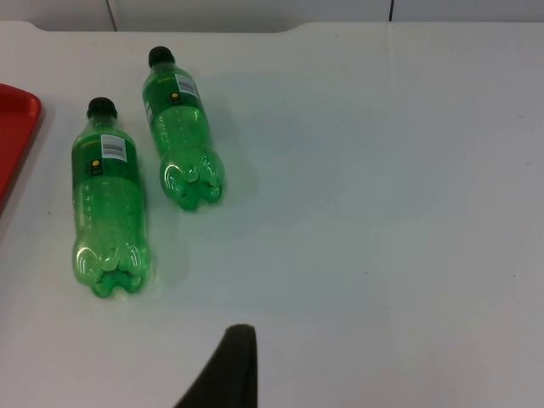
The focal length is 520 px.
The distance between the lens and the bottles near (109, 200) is 0.454m.
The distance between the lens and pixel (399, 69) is 0.652m.
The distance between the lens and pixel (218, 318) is 0.439m.
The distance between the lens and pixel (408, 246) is 0.479m.
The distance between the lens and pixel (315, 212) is 0.510m.
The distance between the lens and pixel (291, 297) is 0.448m.
